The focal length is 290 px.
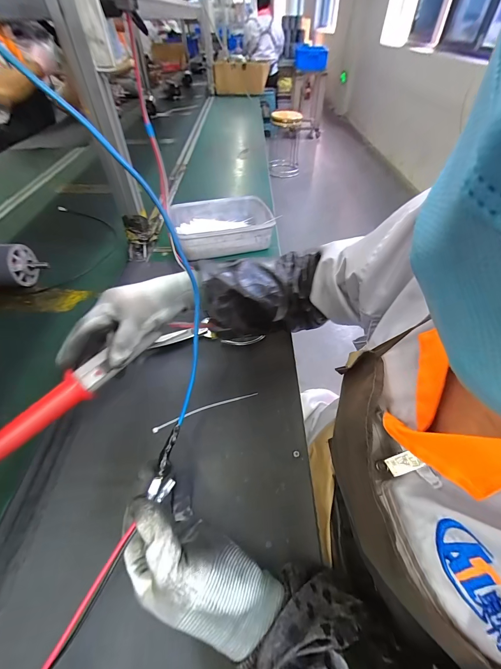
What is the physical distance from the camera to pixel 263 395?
416 mm

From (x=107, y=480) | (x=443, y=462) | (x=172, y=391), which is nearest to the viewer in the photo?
(x=443, y=462)

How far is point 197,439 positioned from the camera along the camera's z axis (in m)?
0.375

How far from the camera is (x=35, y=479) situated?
334mm

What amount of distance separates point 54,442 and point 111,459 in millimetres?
76

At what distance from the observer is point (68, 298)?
0.561 metres

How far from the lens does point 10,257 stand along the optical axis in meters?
0.550

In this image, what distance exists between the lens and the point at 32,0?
378 mm

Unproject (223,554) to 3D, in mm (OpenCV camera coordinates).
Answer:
(-22, 187, 242)

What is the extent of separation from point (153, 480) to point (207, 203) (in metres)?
0.628

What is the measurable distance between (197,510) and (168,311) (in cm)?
22.6

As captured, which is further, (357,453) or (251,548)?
(251,548)

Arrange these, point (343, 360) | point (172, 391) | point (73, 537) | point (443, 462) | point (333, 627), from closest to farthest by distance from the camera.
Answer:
point (443, 462) < point (333, 627) < point (73, 537) < point (172, 391) < point (343, 360)

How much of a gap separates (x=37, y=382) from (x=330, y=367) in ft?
3.492

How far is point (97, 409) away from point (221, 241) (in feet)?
1.332

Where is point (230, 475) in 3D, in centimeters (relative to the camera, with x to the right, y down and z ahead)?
(-2.4, 17.0, 34.5)

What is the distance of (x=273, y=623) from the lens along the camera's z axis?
0.212m

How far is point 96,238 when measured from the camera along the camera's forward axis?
0.735 meters

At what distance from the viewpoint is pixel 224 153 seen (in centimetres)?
120.5

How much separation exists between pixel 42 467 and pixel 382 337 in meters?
0.408

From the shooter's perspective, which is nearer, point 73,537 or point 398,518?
point 398,518

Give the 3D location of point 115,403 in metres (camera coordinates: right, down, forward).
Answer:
(-0.185, 0.095, 0.397)

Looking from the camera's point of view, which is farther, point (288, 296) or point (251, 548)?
point (288, 296)
